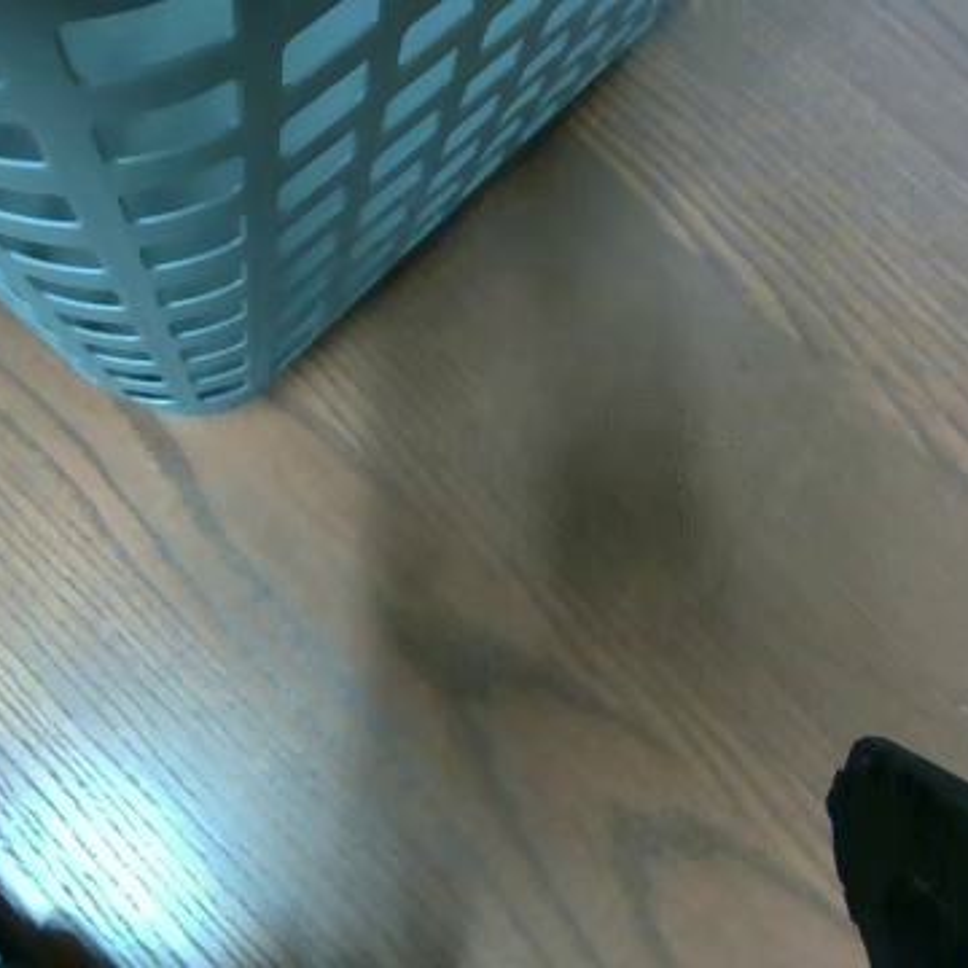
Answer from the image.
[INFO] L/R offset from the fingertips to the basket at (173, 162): 44 millimetres left
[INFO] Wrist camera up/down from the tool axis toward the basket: up
